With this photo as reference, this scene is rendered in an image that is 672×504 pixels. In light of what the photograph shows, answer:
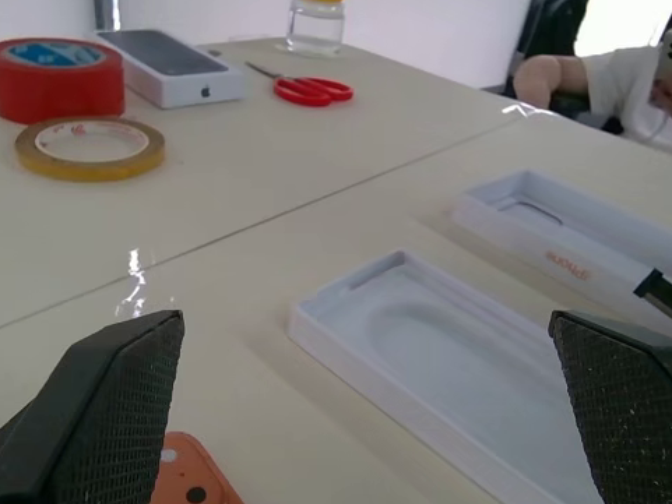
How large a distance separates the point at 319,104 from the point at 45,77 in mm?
264

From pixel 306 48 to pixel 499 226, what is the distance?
18.95 inches

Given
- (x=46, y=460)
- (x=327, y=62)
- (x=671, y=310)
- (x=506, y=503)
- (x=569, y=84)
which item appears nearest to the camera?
(x=46, y=460)

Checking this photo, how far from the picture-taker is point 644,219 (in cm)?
40.5

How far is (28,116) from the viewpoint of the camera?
444 mm

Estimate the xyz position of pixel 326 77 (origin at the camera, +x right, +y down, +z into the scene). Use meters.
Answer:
(-0.013, -0.217, 0.702)

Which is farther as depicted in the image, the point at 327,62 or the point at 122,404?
the point at 327,62

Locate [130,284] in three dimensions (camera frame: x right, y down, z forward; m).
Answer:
(-0.110, 0.017, 0.291)

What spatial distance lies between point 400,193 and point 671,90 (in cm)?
65.9

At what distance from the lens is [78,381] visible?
68mm

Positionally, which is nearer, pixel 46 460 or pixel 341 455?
pixel 46 460

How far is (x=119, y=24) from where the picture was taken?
0.893m

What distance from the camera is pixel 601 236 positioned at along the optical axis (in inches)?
16.40

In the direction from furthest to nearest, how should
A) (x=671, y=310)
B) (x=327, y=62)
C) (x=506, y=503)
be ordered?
(x=327, y=62)
(x=671, y=310)
(x=506, y=503)

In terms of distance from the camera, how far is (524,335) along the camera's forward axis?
29.4 centimetres

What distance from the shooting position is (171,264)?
1.024ft

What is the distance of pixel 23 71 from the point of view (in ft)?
1.407

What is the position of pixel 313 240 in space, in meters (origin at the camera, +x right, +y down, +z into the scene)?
(-0.015, -0.007, 0.357)

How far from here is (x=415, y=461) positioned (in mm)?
221

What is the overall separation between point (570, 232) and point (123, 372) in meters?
0.407

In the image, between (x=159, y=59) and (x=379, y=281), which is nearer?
(x=379, y=281)

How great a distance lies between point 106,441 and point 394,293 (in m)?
0.260

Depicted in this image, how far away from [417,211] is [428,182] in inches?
2.44
